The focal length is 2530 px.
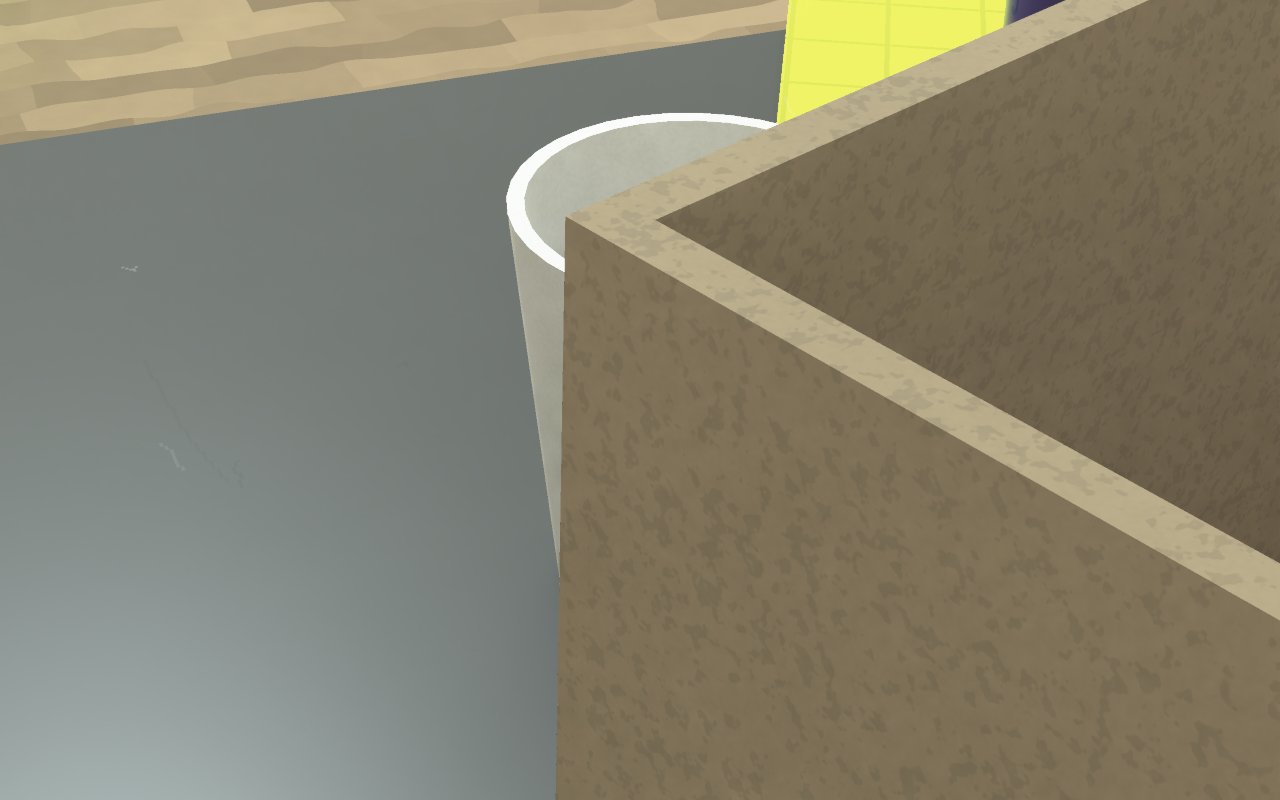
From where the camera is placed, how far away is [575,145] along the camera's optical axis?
1.462 ft

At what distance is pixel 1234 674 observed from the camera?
198 millimetres

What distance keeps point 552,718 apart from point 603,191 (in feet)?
0.31

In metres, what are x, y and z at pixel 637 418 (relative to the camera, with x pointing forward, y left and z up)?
(0.244, 0.000, -0.002)

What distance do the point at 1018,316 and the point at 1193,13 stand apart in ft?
0.13

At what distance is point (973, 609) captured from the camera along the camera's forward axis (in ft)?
0.71

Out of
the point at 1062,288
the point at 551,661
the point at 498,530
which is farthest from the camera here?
the point at 498,530

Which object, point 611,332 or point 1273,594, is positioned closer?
point 1273,594

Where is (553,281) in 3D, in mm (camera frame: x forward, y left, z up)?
(412, 14, 19)

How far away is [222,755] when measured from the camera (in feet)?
1.41

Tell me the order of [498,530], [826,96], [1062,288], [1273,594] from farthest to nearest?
[826,96]
[498,530]
[1062,288]
[1273,594]

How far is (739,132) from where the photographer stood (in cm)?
45.4

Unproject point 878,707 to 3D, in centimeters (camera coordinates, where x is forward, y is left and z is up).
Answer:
(23.3, -2.2, -2.8)

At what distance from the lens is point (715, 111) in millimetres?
631

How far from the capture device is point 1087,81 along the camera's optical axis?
0.929 feet

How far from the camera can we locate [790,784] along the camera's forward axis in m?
0.25

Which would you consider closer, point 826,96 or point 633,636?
point 633,636

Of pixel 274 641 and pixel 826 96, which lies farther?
pixel 826 96

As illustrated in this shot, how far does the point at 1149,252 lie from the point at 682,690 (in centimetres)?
9.3

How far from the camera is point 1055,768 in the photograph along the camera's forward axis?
8.56 inches

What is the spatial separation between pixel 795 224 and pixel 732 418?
0.03 metres

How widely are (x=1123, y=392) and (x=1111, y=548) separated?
4.77 inches

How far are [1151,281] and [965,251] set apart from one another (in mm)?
43
